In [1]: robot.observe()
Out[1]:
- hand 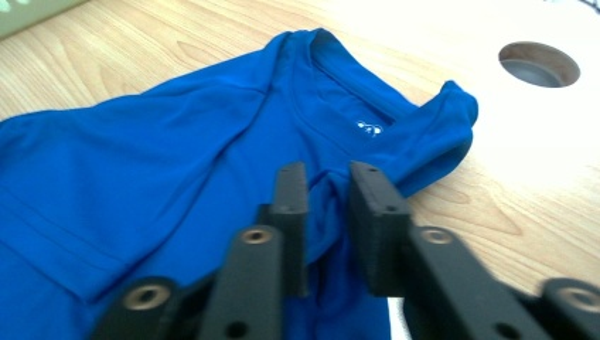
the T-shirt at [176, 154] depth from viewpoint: 17cm
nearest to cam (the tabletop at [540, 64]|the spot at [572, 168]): the spot at [572, 168]
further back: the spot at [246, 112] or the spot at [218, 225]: the spot at [246, 112]
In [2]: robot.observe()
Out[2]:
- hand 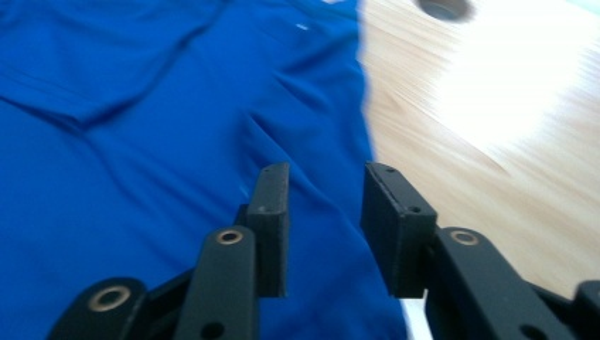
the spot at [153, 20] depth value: 22cm
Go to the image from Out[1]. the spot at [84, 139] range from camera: 18cm
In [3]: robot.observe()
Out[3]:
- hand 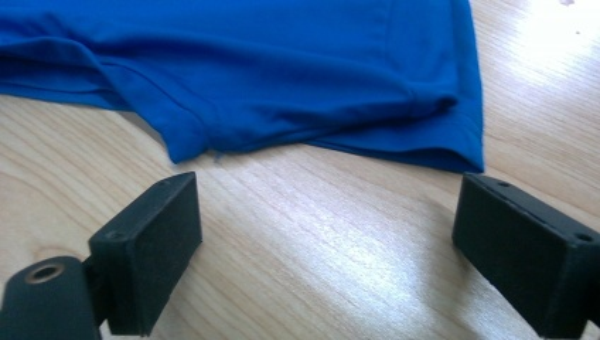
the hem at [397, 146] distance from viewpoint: 11cm
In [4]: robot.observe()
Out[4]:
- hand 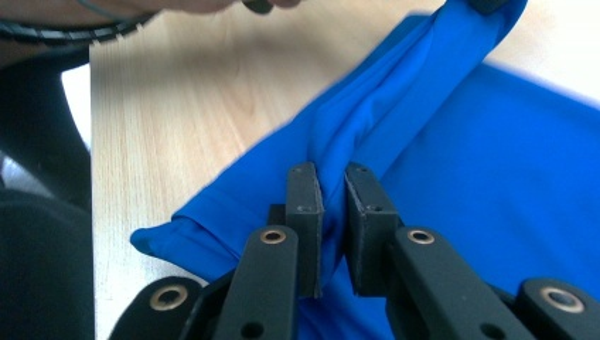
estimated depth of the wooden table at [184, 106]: 21cm
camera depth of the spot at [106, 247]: 15cm
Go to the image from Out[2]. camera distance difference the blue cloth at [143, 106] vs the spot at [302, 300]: 5cm
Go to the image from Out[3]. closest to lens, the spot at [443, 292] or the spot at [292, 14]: the spot at [443, 292]
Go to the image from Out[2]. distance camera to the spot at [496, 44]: 24cm
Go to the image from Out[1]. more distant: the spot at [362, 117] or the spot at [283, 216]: the spot at [362, 117]
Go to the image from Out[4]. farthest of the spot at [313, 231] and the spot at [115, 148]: the spot at [115, 148]
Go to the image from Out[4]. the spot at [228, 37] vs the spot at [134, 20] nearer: the spot at [134, 20]
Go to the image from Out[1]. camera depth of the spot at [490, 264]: 13cm
